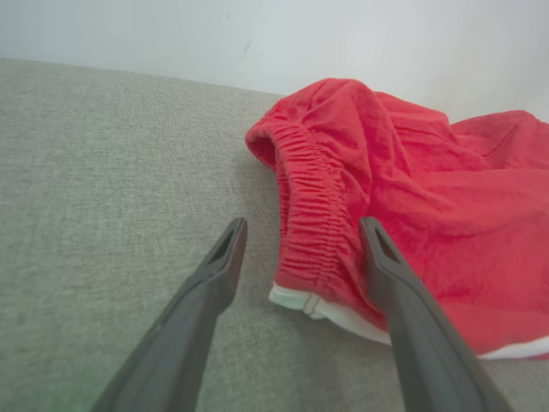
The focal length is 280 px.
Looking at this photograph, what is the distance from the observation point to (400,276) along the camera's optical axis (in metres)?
0.076

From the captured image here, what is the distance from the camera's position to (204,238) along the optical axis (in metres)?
0.129

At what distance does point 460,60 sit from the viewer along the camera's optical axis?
53.8 cm

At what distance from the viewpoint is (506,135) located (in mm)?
197

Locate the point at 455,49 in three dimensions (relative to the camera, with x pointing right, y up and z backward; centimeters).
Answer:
(35.6, 31.0, -51.4)

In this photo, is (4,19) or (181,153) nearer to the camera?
(181,153)

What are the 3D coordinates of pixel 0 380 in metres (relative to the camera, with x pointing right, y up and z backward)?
(-0.076, -0.048, -0.075)

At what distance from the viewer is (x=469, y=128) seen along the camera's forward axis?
20.9 cm

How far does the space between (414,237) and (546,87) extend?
37.36 inches

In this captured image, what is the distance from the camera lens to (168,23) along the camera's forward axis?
0.356 meters

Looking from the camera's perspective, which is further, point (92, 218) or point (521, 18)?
point (521, 18)

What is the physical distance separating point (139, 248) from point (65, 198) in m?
0.040

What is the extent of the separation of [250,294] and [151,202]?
0.212 ft

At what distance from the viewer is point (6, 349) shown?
0.081m

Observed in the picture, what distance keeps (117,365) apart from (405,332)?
86mm

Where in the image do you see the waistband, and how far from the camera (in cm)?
(310, 229), 10.1 cm

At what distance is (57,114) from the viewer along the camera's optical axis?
0.165m

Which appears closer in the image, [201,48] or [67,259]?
[67,259]
